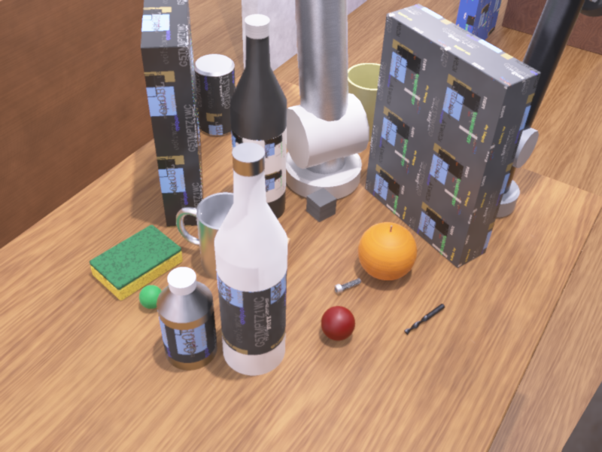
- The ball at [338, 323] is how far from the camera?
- 0.814 m
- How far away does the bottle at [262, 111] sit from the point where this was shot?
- 0.864 m
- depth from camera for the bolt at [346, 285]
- 0.897 m
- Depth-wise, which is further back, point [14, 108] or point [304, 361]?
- Point [14, 108]
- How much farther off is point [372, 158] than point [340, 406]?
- 0.234 m
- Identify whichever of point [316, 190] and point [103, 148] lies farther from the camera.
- Point [103, 148]
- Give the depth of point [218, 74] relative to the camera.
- 1.067 m
